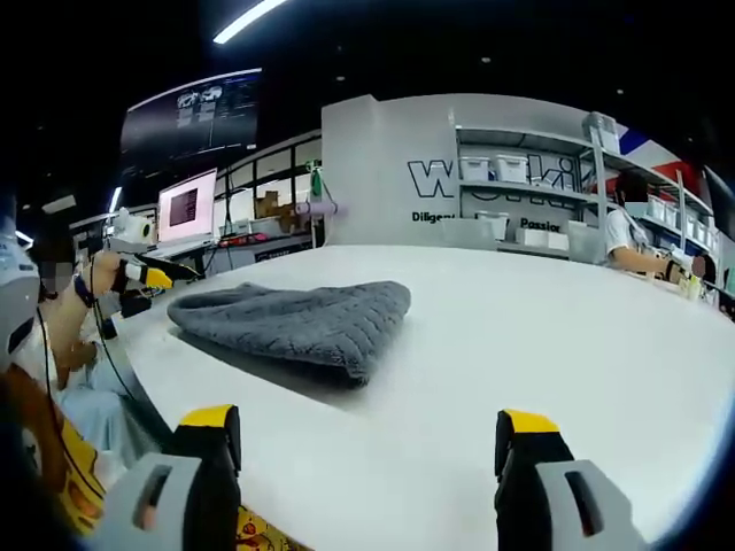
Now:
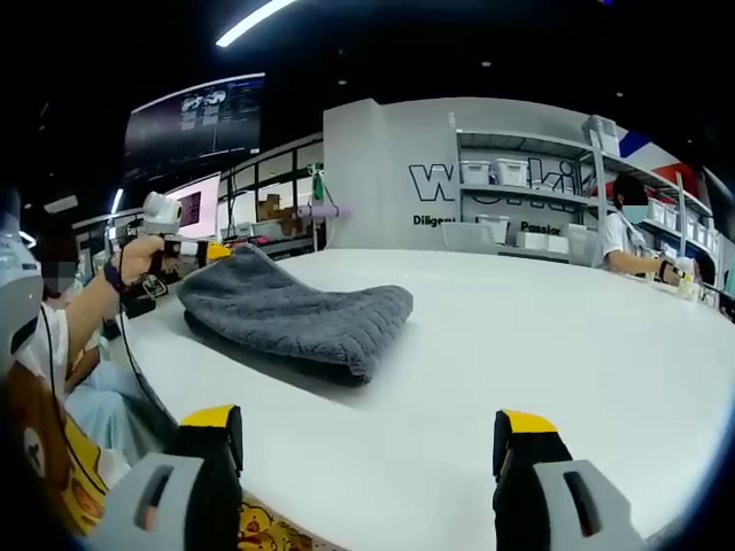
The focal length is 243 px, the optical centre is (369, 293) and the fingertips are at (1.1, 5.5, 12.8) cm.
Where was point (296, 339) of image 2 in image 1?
[289, 340]
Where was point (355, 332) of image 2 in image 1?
[351, 331]
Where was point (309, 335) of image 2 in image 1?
[303, 336]
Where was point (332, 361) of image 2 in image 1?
[328, 363]
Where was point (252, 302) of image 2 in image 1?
[241, 304]
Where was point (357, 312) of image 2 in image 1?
[352, 309]
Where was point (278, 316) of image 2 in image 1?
[269, 315]
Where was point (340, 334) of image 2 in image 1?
[336, 334]
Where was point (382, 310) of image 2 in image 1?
[379, 307]
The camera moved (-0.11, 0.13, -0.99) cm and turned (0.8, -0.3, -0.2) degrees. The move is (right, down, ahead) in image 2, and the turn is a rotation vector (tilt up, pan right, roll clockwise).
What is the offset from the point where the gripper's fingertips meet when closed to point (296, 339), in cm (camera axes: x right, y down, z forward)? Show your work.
Same point in image 1: (289, 340)
Lens distortion: small
With the camera's turn undone = (289, 340) rotated by (-0.8, 0.3, 0.2) degrees = (290, 343)
Parallax in x = 290 - 296 = -6 px, too small to triangulate
Estimated depth ~ 21.1 cm
Right of the camera ~ -6.6 cm
Down from the camera ~ 4.2 cm
Offset = (right, down, depth) - fingertips = (-6.6, 4.2, 21.1) - (1.1, 5.5, 12.8) = (-7.7, -1.3, 8.3) cm
If I closed now, would that point be between the fingertips? no
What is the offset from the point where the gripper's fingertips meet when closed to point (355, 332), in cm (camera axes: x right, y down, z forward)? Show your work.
Same point in image 1: (351, 331)
Lens distortion: small
With the camera's turn undone = (351, 331) rotated by (-0.8, 0.3, 0.2) degrees = (352, 334)
Parallax in x = 352 - 355 = -3 px, too small to triangulate
Estimated depth ~ 21.4 cm
Right of the camera = (x - centre x) * depth / focal length = (355 - 369) * 21.4 / 243 = -1.2 cm
Down from the camera = (y - centre y) * depth / focal length = (332 - 293) * 21.4 / 243 = 3.4 cm
Offset = (right, down, depth) - fingertips = (-1.2, 3.4, 21.4) - (1.1, 5.5, 12.8) = (-2.3, -2.1, 8.6) cm
If I closed now, would that point be between the fingertips? no
